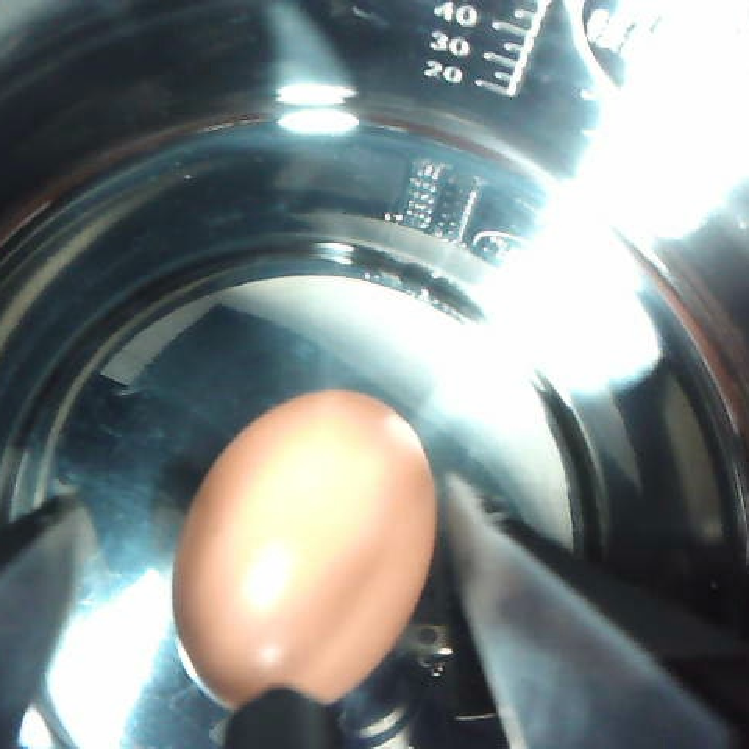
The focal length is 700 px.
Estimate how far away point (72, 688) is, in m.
0.151
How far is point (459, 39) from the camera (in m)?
0.111
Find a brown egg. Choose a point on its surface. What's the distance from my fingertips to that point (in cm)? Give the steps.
Where the fingertips would meet: at (270, 508), depth ≈ 13.4 cm
Brown egg: at (308, 545), depth ≈ 11.0 cm
Forward = object depth − fingertip depth = 11.0 − 13.4 = -2.4 cm
Right of the fingertips ≈ 0.6 cm
Down from the fingertips ≈ 0.1 cm
Straight-line distance = √(forward² + right² + down²) = √((-2.4)² + 0.6² + 0.1²) = 2.5 cm
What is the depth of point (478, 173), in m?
0.137
